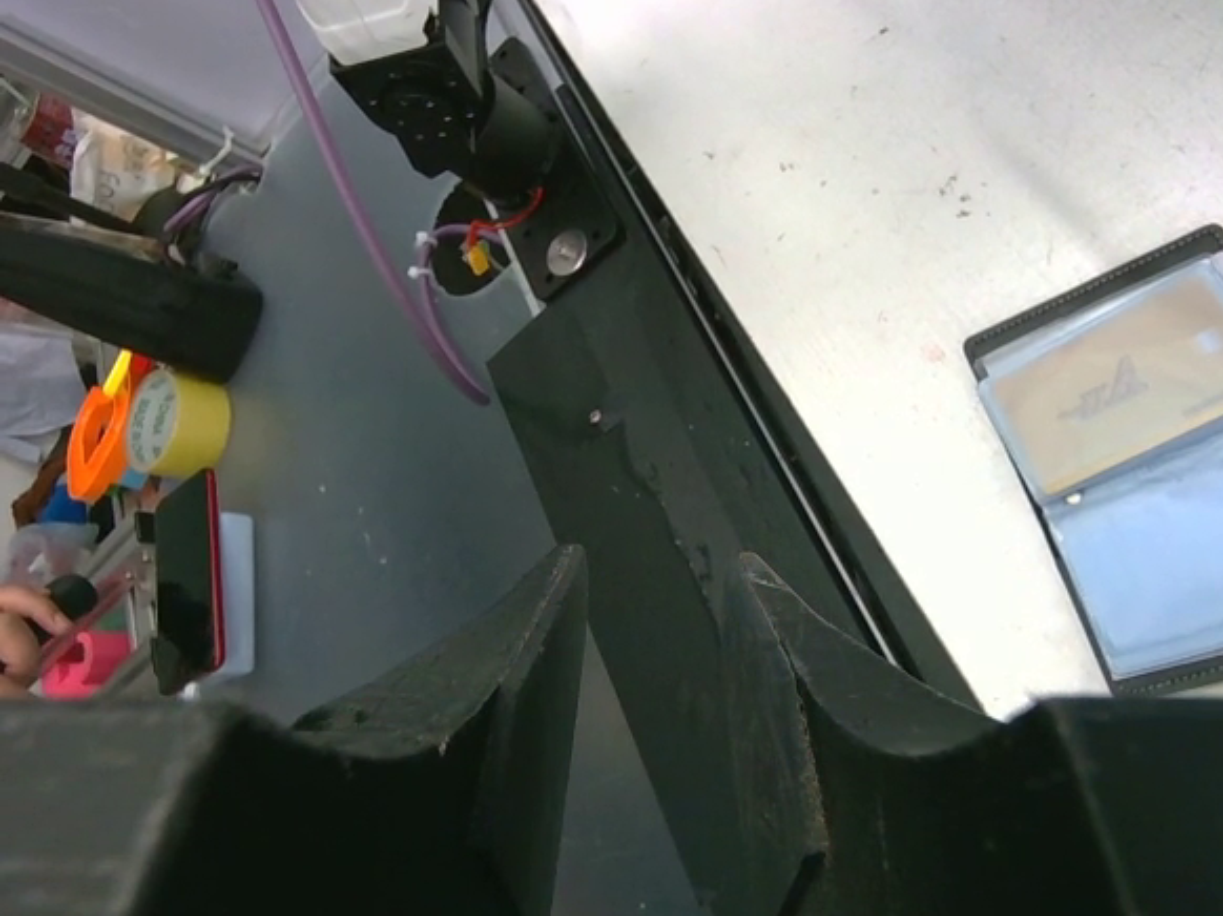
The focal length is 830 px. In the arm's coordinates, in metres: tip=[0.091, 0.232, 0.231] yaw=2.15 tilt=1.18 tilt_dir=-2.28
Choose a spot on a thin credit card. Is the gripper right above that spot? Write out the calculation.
Thin credit card: pixel (1173, 362)
Spot straight below the gripper: (975, 614)
Gap right in the image ~ 0.082 m
Gap up in the image ~ 0.091 m
Image right, in the arm's axes = (cos(yaw), sin(yaw)) = (cos(2.15), sin(2.15)) = (-0.547, 0.837)
Image up, in the arm's axes = (-sin(yaw), cos(yaw)) = (-0.837, -0.547)
Move = gap right * image right + gap up * image up = 0.082 * (-0.547, 0.837) + 0.091 * (-0.837, -0.547) = (-0.121, 0.019) m
New position = tip + move = (0.091, 0.232) + (-0.121, 0.019) = (-0.030, 0.251) m
Length of the move = sqrt((-0.121)**2 + 0.019**2) = 0.122 m
Lined up (within 0.02 m)? 0.122 >= 0.02, so no
